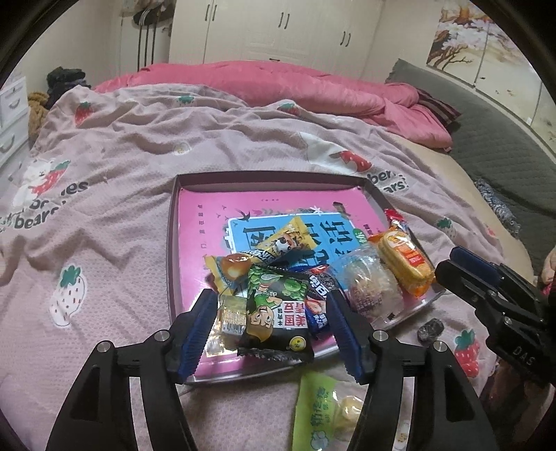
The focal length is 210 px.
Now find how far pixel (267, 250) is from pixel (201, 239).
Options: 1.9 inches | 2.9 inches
2.9 inches
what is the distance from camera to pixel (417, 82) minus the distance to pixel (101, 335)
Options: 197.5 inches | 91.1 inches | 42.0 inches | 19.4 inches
42.0 inches
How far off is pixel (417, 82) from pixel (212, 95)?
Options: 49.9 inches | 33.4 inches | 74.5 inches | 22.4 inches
74.5 inches
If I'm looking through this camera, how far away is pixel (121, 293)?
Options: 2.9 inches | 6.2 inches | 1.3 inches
6.2 inches
